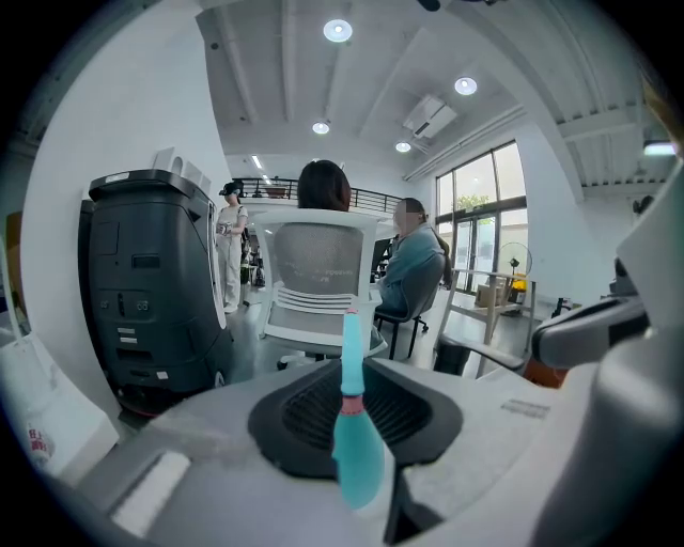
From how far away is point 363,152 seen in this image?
188.31 inches

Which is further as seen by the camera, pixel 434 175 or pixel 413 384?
pixel 434 175

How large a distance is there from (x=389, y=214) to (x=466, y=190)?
2.65 metres

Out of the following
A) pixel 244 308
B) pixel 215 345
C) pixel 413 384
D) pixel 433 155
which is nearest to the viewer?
pixel 413 384

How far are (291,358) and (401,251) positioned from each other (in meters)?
0.91

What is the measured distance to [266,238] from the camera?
1.684 feet

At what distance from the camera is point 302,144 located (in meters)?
4.45

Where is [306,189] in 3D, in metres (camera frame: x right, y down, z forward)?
(-0.138, -0.308, 0.517)

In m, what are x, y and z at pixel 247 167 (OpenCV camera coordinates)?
(-3.733, -4.192, 4.864)

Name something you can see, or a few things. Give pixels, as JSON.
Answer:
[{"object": "bottle", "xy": [355, 448]}]

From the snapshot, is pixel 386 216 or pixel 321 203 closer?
pixel 321 203

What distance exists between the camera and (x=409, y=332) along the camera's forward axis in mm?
1650

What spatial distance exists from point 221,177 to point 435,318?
14.137ft

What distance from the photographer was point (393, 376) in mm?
78

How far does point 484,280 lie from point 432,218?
260.4cm

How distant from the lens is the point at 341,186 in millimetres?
523

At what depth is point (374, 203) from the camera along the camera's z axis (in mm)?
5476

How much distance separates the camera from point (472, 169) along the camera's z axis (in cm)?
332.6
